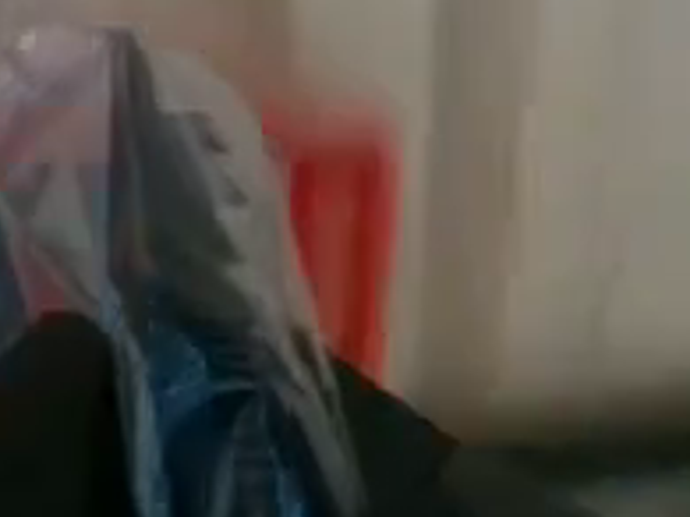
Q: Is the gap between the camera and pixel x=214, y=44 smaller than 50 cm? (yes/no)
A: yes
Q: Is the gap between the camera and pixel x=401, y=242 smaller than 10 cm? (yes/no)
A: no
Q: Is the gap between the camera and pixel x=649, y=90 smaller than 20 cm? (yes/no)
A: no
